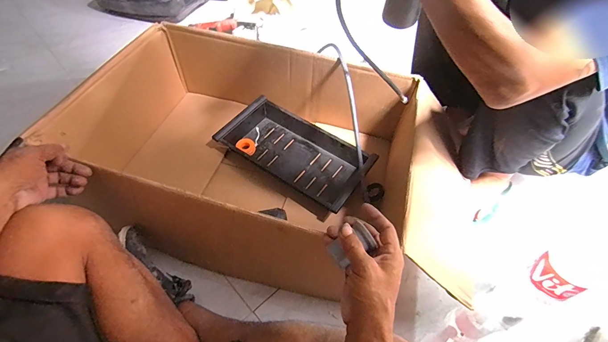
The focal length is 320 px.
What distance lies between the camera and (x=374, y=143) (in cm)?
89.9

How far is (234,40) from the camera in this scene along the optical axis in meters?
0.835

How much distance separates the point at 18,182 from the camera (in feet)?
1.437

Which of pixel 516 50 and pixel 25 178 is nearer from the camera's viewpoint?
pixel 516 50

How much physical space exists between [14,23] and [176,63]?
70.5 centimetres

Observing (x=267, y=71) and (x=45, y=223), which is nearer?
(x=45, y=223)

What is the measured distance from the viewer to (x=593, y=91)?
47.9 cm

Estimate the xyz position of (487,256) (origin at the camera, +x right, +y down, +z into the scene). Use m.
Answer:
(0.420, 0.195, 0.737)

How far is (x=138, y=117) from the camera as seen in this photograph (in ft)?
2.816

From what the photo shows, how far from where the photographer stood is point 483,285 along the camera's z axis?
719 mm

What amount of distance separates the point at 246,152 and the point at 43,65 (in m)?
0.846

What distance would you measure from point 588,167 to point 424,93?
389mm

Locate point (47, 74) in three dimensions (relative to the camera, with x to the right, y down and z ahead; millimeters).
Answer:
(-889, -335, 1115)

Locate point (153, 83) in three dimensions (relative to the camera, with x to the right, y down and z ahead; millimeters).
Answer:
(-412, -238, 880)

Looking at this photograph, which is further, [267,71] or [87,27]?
[87,27]

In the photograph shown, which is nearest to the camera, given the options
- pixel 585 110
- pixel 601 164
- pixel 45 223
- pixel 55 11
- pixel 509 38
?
pixel 509 38

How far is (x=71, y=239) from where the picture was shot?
45.9cm

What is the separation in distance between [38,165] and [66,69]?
2.836 feet

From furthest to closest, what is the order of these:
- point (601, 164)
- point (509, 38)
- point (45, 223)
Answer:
point (601, 164)
point (45, 223)
point (509, 38)

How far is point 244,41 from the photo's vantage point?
0.824 meters

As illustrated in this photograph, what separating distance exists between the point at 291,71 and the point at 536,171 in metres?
0.637

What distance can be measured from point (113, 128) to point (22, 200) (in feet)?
1.191

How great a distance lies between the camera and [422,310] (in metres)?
0.667
